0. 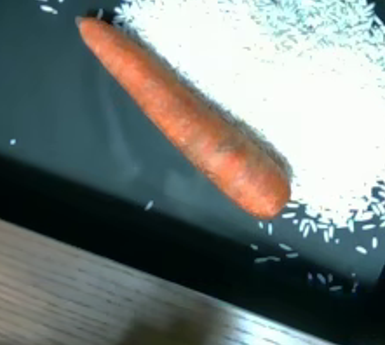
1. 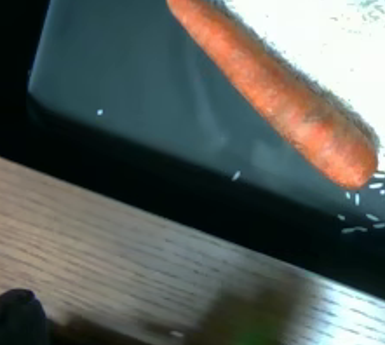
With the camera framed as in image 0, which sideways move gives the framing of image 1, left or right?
left

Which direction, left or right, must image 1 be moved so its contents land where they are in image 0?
left

